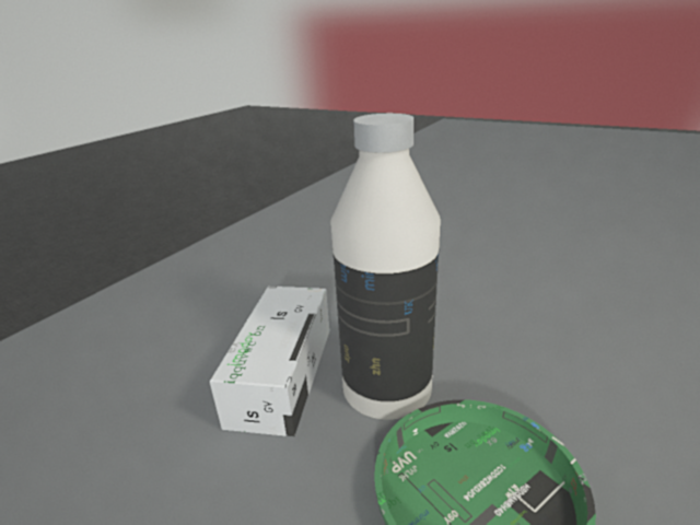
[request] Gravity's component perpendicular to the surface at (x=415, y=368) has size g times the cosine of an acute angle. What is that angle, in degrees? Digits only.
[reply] 90
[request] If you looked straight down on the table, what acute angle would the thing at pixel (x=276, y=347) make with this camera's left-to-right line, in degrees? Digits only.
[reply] 81
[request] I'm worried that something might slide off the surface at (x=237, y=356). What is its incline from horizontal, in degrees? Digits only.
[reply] 0
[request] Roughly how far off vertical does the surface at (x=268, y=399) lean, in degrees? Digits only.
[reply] 0
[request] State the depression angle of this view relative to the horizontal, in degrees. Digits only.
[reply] 28
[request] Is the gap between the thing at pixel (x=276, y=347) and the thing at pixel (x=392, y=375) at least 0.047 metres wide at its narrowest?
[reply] No
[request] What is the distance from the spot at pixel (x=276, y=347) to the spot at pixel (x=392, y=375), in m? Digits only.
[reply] 0.076
